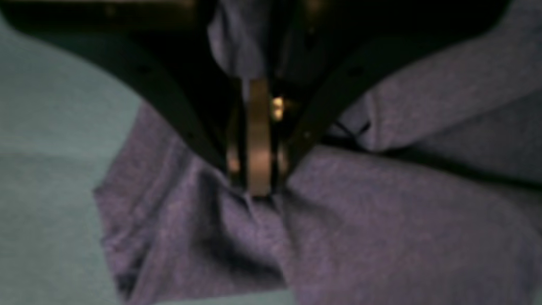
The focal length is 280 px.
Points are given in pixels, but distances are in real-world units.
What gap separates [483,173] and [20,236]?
0.255 meters

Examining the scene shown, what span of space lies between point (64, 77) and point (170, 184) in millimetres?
69

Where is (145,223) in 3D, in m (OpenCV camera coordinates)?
(-0.062, 0.035, 0.135)

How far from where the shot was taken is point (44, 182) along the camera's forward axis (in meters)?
0.124

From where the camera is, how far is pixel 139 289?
13.4 centimetres

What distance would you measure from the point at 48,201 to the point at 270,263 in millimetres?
111

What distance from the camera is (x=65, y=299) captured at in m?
0.129

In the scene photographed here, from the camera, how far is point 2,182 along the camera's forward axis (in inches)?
4.69

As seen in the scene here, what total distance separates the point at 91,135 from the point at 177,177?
45 mm

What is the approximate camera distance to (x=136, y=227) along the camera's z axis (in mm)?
135

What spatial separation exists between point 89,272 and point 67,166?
5.2 cm

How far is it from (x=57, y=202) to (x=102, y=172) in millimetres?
23

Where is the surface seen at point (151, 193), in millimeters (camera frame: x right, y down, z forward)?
(-59, 20, 136)

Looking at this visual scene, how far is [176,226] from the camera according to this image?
0.425 feet

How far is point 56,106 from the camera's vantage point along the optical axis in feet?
0.409

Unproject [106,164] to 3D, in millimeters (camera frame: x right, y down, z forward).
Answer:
(-80, 6, 132)

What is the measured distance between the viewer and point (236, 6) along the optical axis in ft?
0.418

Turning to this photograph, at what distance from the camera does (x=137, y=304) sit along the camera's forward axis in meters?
0.135
